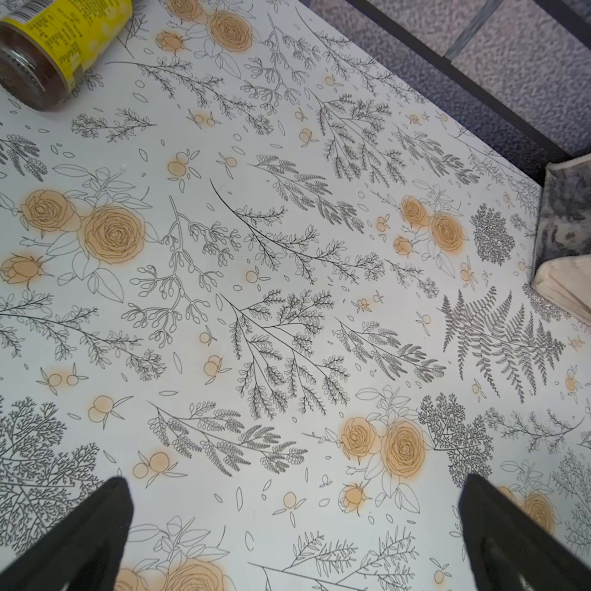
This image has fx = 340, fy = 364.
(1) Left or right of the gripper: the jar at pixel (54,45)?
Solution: left
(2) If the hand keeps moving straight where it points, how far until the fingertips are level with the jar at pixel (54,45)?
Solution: 0.182 m
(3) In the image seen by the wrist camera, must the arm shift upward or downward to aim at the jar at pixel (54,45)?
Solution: up
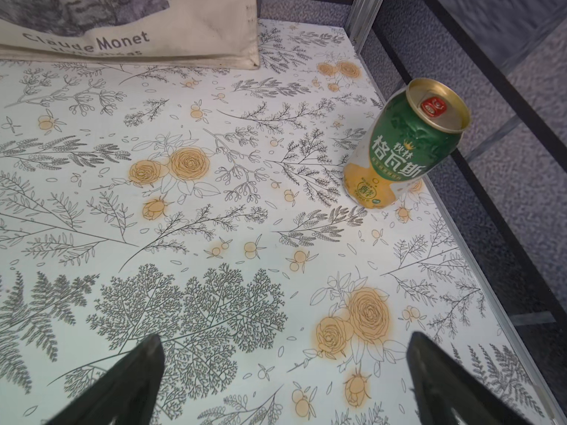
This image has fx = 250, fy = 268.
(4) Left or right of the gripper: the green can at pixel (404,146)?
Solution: right
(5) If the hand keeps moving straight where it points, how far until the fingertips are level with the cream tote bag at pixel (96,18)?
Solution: 0.211 m
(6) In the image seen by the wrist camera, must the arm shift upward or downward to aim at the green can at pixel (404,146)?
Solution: up
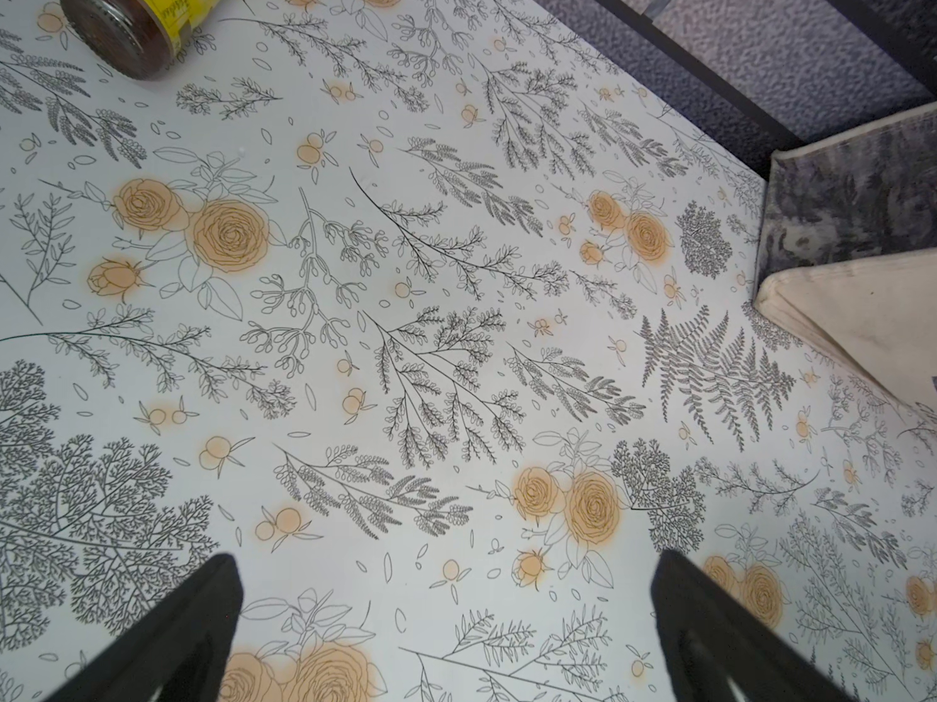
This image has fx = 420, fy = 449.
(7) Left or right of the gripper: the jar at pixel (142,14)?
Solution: left
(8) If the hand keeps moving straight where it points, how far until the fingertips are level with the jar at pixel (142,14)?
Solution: 0.177 m
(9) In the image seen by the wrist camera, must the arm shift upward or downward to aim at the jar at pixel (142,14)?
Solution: up
